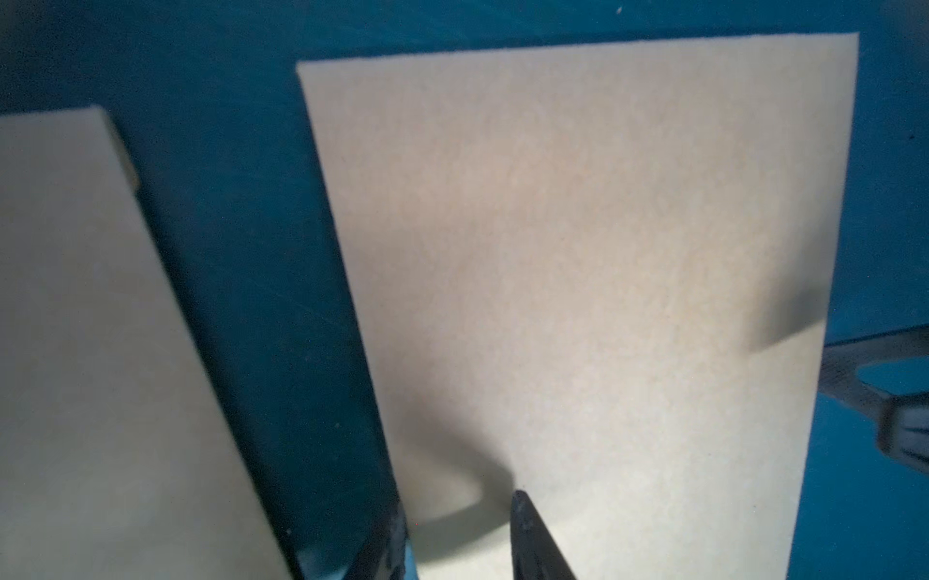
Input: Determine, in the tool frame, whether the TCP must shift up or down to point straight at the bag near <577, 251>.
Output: up
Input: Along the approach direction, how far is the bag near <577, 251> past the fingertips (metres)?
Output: approximately 0.026 metres
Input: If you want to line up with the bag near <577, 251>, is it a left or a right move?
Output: right
